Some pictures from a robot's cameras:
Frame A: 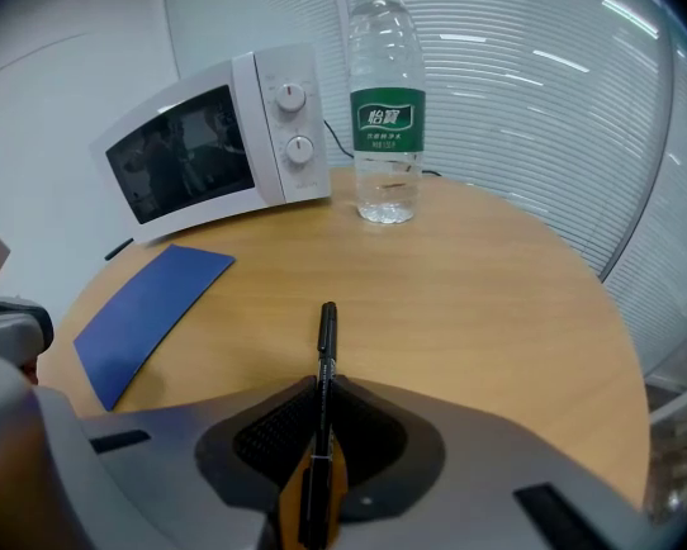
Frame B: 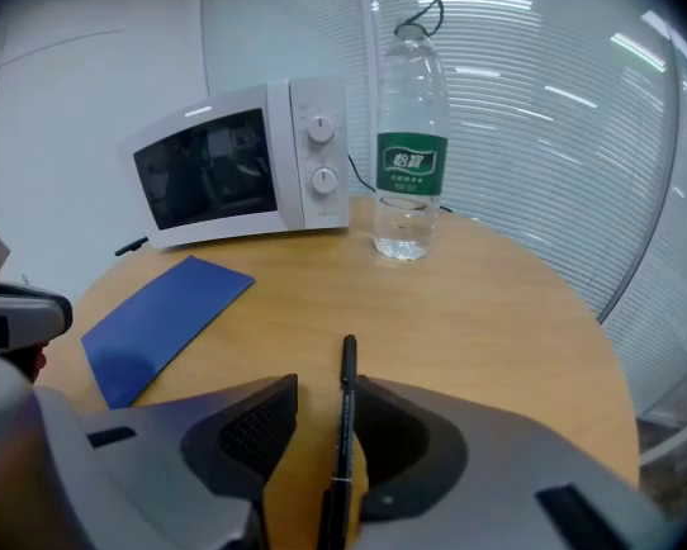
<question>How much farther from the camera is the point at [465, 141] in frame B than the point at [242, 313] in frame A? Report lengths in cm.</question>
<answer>32.1 cm</answer>
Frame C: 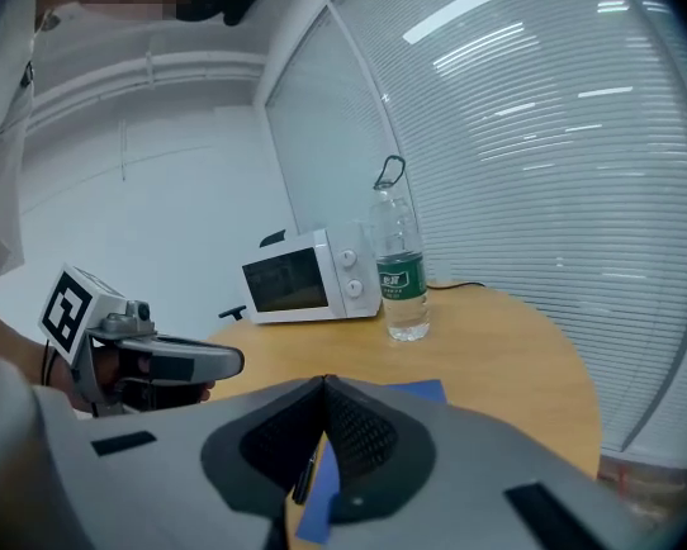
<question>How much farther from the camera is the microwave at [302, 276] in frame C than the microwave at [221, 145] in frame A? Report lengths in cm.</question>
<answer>28.6 cm</answer>
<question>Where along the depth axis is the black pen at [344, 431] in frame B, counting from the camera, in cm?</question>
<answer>10.8 cm</answer>
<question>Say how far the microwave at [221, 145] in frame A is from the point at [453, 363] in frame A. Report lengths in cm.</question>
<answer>38.1 cm</answer>
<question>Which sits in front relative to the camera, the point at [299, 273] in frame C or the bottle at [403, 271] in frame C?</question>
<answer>the bottle at [403, 271] in frame C</answer>
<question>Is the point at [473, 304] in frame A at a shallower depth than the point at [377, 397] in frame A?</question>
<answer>no</answer>
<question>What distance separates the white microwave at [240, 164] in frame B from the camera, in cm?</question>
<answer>25.7 cm</answer>
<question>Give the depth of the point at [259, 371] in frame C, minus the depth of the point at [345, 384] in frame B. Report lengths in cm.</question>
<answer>23.6 cm</answer>
